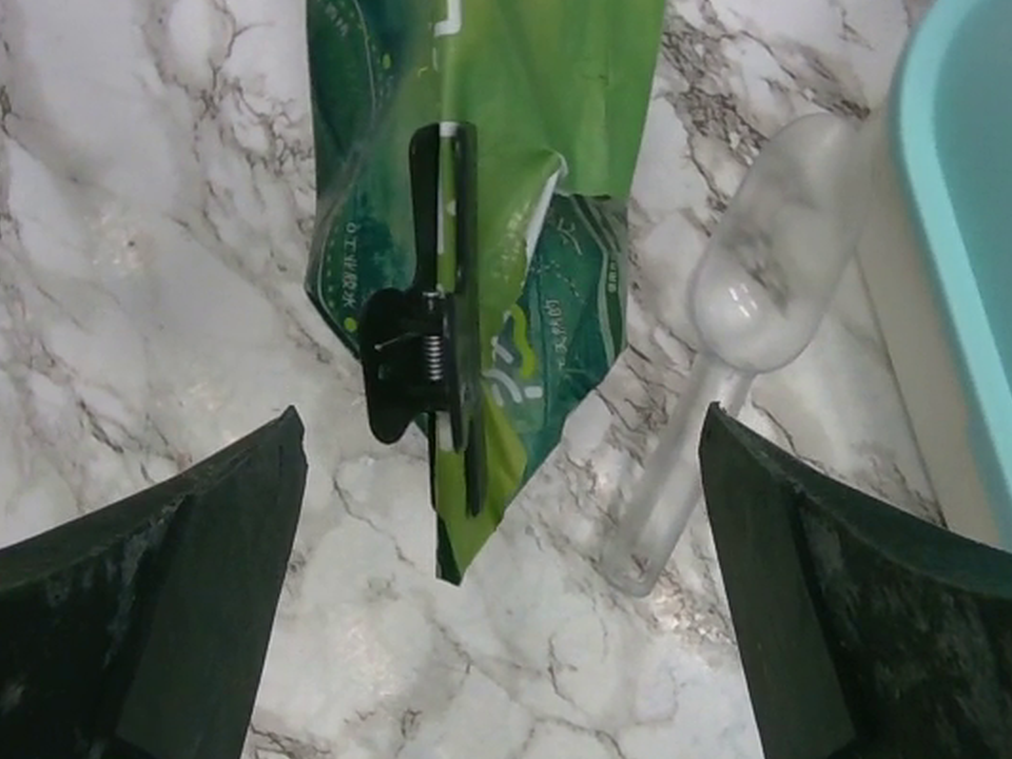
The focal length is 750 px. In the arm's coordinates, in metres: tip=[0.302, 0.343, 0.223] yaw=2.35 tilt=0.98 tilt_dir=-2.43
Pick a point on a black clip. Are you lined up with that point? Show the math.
Black clip: pixel (438, 330)
Spot straight below the gripper: (491, 428)
Error right in the image ~ -0.013 m
Error up in the image ~ 0.023 m
Image right, in the arm's axes = (cos(yaw), sin(yaw)) = (cos(2.35), sin(2.35)) = (-0.703, 0.711)
Image up, in the arm's axes = (-sin(yaw), cos(yaw)) = (-0.711, -0.703)
Move = error right * image right + error up * image up = -0.013 * (-0.703, 0.711) + 0.023 * (-0.711, -0.703) = (-0.007, -0.025) m
Goal = tip + move = (0.302, 0.343) + (-0.007, -0.025) = (0.295, 0.318) m
Distance to move = sqrt((-0.007)**2 + (-0.025)**2) = 0.026 m
Lined up (within 0.02 m)? 0.026 >= 0.02, so no
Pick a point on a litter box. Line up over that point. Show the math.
Litter box: pixel (1005, 252)
Spot straight below the gripper: (491, 428)
Error right in the image ~ 0.184 m
Error up in the image ~ 0.058 m
Image right, in the arm's axes = (cos(yaw), sin(yaw)) = (cos(2.35), sin(2.35)) = (-0.703, 0.711)
Image up, in the arm's axes = (-sin(yaw), cos(yaw)) = (-0.711, -0.703)
Move = error right * image right + error up * image up = 0.184 * (-0.703, 0.711) + 0.058 * (-0.711, -0.703) = (-0.171, 0.090) m
Goal = tip + move = (0.302, 0.343) + (-0.171, 0.090) = (0.131, 0.433) m
Distance to move = sqrt((-0.171)**2 + 0.090**2) = 0.193 m
Lined up before moving (within 0.02 m)? 0.193 >= 0.02, so no
